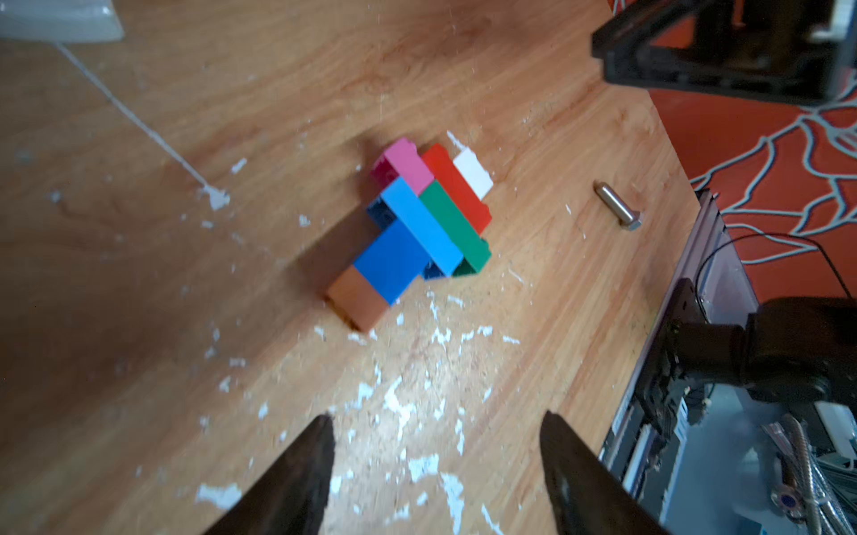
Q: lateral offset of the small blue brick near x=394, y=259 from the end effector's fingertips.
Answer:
For the small blue brick near x=394, y=259: 2.3 cm left.
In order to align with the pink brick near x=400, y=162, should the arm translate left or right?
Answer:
Going by the photo, left.
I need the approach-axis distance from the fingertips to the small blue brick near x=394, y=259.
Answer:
9.6 cm along the approach axis.
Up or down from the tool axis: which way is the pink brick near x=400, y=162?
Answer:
To aim directly at the pink brick near x=400, y=162, the end effector must shift, in its own frame, up.
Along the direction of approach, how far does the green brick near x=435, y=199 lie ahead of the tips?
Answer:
12.8 cm in the pointing direction.
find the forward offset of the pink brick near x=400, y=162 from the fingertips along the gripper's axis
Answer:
13.1 cm more.
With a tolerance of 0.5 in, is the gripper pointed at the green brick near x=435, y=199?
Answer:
no
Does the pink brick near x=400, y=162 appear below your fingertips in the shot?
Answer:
No.
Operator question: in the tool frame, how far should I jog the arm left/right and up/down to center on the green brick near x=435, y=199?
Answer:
To center the green brick near x=435, y=199 on the tool axis, the gripper moves 0.2 cm right and 3.2 cm up.
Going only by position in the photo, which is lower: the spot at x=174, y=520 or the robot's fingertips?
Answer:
The spot at x=174, y=520 is lower in the photo.
